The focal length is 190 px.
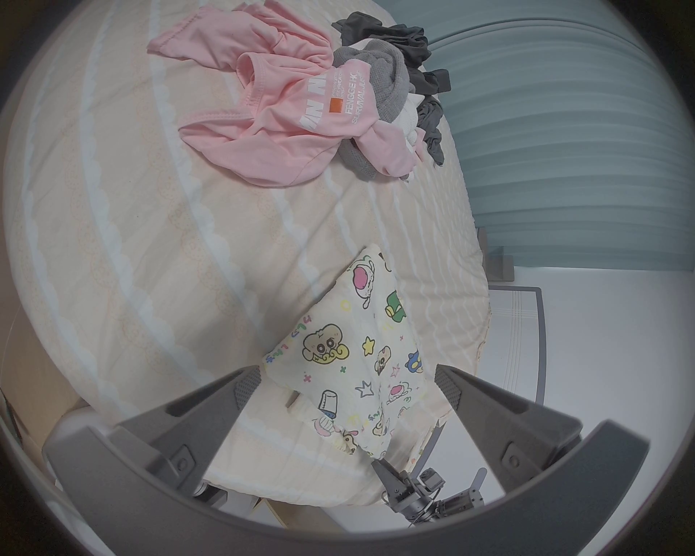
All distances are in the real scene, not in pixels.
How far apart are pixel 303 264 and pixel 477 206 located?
1.524 meters

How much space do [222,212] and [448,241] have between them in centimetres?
61.8

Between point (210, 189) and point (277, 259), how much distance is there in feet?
0.294

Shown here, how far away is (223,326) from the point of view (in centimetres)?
14.1

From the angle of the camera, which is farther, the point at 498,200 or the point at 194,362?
the point at 498,200

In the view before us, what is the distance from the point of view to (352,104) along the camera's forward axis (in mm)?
148

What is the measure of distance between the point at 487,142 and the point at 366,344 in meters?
1.446

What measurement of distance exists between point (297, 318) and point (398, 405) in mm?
252

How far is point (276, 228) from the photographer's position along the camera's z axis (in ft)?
0.584

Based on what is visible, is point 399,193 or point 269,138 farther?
point 399,193

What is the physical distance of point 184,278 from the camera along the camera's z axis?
12.0 centimetres

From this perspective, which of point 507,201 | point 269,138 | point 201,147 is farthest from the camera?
point 507,201

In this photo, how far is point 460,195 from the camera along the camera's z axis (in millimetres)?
767

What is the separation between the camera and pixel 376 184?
28.6 centimetres

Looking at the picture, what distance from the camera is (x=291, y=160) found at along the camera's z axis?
0.555 feet

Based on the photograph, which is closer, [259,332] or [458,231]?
[259,332]

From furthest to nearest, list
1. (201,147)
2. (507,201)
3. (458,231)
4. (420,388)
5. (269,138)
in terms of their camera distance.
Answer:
(507,201), (458,231), (420,388), (269,138), (201,147)

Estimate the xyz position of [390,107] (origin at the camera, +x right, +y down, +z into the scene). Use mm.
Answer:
(57, -220, 186)

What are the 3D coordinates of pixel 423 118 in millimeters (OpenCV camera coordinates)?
(206, -425, 385)

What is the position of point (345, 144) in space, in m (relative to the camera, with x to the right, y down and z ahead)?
(-0.001, -0.168, 0.206)

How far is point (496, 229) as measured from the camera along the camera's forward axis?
1254 millimetres

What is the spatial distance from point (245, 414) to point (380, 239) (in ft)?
0.962

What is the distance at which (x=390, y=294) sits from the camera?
0.243 meters
